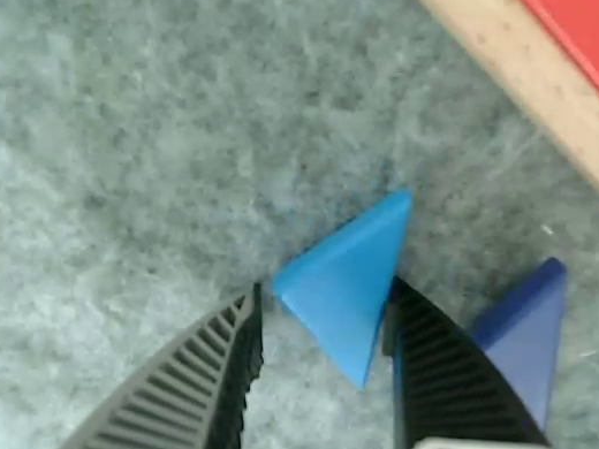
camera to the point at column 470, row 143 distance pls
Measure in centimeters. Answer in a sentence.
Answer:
From where the picture was taken, the point at column 470, row 143 is about 10.4 centimetres away.
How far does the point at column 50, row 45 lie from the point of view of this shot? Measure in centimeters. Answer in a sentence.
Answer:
From where the picture was taken, the point at column 50, row 45 is about 9.7 centimetres away.
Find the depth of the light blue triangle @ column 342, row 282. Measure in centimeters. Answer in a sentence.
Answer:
The scene depth at the light blue triangle @ column 342, row 282 is 10.8 centimetres.
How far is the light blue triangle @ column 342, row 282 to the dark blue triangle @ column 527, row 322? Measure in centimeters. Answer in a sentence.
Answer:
The distance of the light blue triangle @ column 342, row 282 from the dark blue triangle @ column 527, row 322 is about 4.1 centimetres.
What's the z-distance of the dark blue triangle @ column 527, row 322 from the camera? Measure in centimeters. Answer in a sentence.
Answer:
In this image, the depth of the dark blue triangle @ column 527, row 322 is roughly 10.9 centimetres.
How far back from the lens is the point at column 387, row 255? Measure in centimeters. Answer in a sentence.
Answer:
The range from the camera to the point at column 387, row 255 is 10.6 centimetres.
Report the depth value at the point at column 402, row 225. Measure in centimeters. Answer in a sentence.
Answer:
From the viewpoint of this photo, the point at column 402, row 225 is 10.4 centimetres away.
